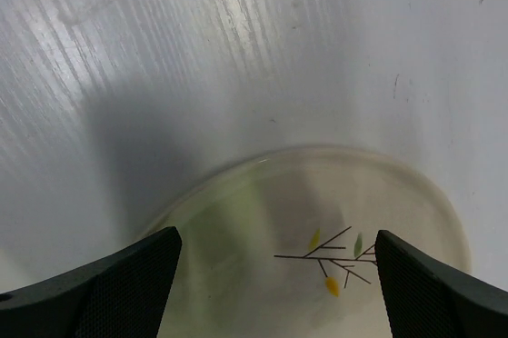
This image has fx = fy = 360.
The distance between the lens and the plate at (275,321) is 19.3 centimeters.
